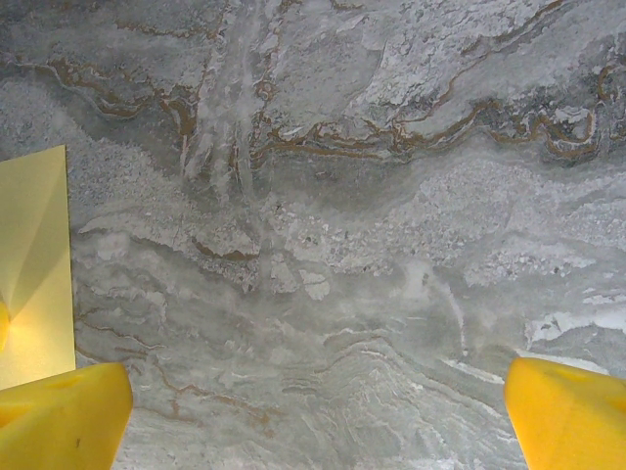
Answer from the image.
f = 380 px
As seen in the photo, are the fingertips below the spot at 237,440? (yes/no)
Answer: No.
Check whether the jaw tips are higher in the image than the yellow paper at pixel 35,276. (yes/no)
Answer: No.
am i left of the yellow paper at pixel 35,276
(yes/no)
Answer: No.
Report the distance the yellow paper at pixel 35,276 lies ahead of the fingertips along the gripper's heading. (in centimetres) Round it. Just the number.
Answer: 13
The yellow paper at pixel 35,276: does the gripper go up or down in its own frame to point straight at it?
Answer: down
